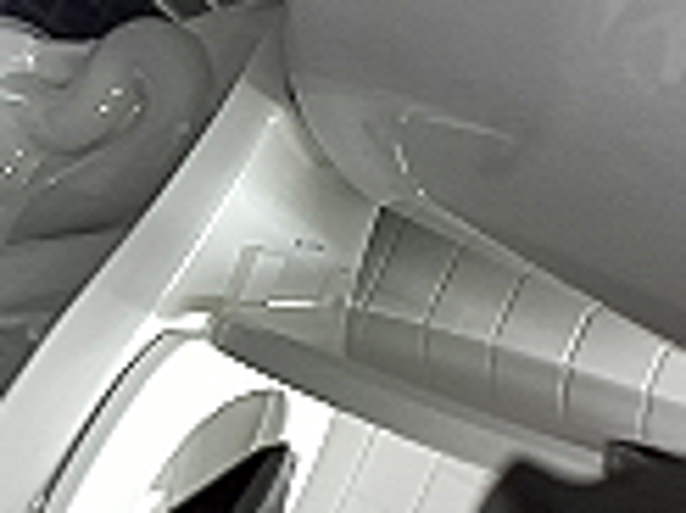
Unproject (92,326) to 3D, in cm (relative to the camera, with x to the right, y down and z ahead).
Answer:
(-14.5, 4.1, 29.1)

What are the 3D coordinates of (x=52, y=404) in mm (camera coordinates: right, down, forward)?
(-164, 84, 281)

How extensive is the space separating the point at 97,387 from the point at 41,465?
0.166 feet

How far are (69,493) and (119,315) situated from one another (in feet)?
0.342

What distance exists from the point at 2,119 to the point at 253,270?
369mm

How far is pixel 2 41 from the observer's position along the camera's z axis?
21.40 inches

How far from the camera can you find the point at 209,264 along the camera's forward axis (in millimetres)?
324

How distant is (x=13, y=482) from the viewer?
27.5 cm

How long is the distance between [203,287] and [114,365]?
6.9cm

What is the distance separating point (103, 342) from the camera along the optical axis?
292 millimetres

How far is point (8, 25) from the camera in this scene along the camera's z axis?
55.6cm

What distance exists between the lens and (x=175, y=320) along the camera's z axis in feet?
1.031

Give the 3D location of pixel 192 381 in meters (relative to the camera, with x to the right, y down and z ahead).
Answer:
(-0.100, 0.084, 0.333)

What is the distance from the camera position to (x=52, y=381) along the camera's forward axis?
28.3 cm

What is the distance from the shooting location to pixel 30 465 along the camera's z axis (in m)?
0.277

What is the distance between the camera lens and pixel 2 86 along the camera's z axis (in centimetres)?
53.5
